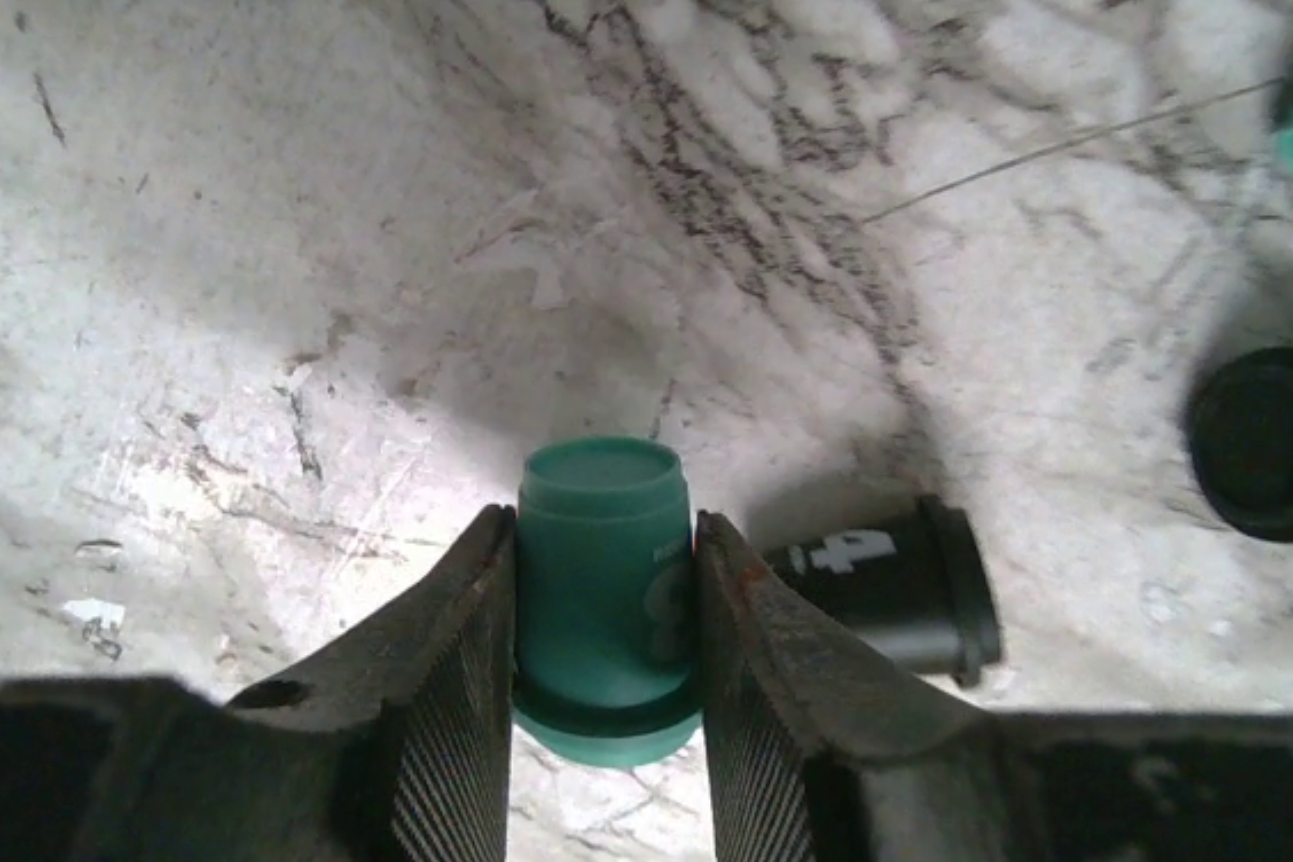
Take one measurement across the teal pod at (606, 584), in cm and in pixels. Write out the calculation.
Physical size ≈ 5.0 cm
Edge pixels: (606, 439), (606, 764)
Apparent size = 764 - 439 = 325 px
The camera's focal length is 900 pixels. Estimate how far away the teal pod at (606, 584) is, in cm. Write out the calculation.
Depth = focal length × physical size / apparent size = 900 × 5.0 / 325 = 13.8 cm
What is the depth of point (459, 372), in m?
0.163
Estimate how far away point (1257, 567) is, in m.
0.197
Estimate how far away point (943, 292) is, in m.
0.168
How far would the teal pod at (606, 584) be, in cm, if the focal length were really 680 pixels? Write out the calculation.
Depth = focal length × physical size / apparent size = 680 × 5.0 / 325 = 10.5 cm
